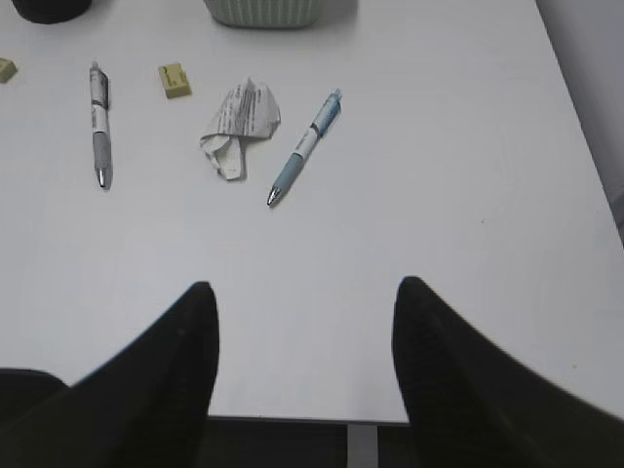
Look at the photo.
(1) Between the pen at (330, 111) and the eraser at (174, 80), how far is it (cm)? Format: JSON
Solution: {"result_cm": 14.7}
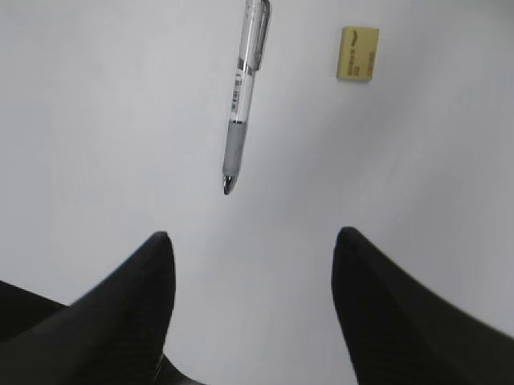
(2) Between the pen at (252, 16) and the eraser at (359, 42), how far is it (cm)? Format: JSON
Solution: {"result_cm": 6.6}
